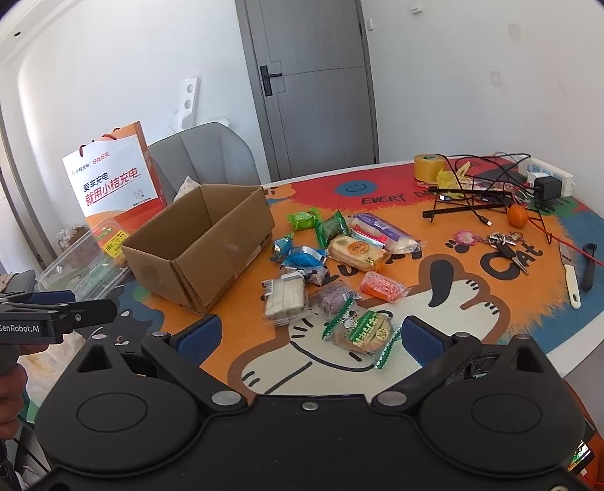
Question: Which one is deeper in the image, point <205, 212> or point <282, 67>?
Answer: Point <282, 67>.

Question: In three-dimensional space, how far apart are point <162, 117> and point <225, 53>?
Answer: Around 66.4cm.

Question: Quick one: depth of point <162, 117>?
Answer: Around 173.8cm.

Question: If I'm looking through this camera, how far away is point <486, 105>?
Answer: Around 76.3cm.

Question: For this photo, is point <302, 206> or point <225, 53> closer to the camera?
Answer: Point <302, 206>.

Question: How far does point <475, 362> lie from the point of view of this shot?
Answer: Around 7.4cm.

